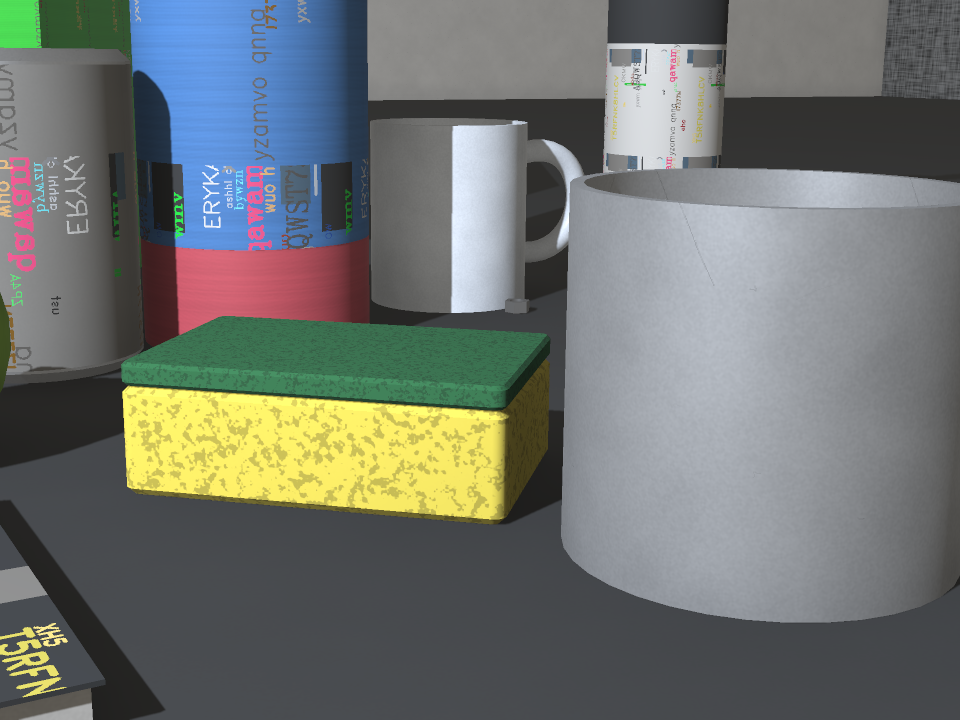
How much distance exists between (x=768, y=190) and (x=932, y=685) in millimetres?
138

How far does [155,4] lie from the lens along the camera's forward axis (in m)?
0.472

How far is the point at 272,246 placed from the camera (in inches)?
19.05

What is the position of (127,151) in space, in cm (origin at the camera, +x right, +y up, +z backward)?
(-12.1, 7.2, -46.3)

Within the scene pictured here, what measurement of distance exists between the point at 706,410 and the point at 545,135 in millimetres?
1586

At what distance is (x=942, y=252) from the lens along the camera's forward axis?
0.849 feet

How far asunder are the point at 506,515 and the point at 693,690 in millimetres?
91

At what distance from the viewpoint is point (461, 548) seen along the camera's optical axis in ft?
1.006

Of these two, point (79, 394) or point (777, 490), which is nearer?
point (777, 490)

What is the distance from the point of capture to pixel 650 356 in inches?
10.57

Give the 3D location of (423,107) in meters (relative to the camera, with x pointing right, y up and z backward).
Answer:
(-0.112, 0.501, -2.662)

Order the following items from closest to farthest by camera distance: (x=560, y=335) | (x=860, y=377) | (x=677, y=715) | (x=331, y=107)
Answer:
(x=677, y=715) → (x=860, y=377) → (x=331, y=107) → (x=560, y=335)

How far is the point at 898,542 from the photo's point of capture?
0.269 metres

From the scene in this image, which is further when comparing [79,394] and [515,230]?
[515,230]

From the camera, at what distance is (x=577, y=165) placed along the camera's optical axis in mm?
626

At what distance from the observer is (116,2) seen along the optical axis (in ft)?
2.082

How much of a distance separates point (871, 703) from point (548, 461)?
0.149 meters
